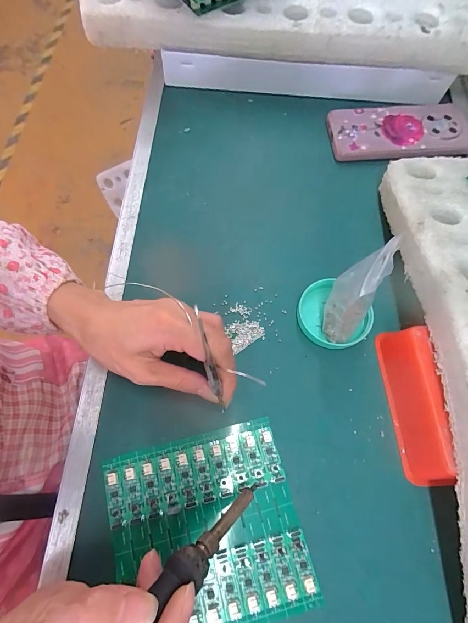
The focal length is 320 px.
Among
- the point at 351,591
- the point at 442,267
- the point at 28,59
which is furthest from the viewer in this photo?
the point at 28,59

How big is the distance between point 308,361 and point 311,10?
385mm

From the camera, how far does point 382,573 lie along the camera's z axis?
0.217 metres

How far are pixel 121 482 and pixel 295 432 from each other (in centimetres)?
14.6

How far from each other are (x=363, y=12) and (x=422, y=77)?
95mm

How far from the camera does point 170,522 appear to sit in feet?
0.723

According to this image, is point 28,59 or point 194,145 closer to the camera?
point 194,145

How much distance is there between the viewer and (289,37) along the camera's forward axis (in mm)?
382

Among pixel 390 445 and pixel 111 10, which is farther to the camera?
pixel 111 10

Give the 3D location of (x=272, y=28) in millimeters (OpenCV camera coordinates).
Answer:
(40, -303, 382)

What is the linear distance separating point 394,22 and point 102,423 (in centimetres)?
50.2

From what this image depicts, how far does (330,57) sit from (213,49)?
0.430ft

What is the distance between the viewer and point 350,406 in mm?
271

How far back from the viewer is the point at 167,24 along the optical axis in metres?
0.372

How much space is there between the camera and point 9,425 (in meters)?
0.309

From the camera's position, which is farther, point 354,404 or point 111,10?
point 111,10

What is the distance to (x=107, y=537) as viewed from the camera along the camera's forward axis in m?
0.214

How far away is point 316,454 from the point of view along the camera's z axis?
25.2 cm

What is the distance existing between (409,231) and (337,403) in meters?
0.162

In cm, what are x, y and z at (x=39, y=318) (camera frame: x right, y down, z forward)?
(-15.5, 0.8, 24.4)

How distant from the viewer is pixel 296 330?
0.298 m

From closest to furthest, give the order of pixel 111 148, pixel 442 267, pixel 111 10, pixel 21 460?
pixel 442 267 < pixel 21 460 < pixel 111 10 < pixel 111 148

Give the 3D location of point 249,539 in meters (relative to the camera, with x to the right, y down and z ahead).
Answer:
(0.011, 0.171, 0.220)
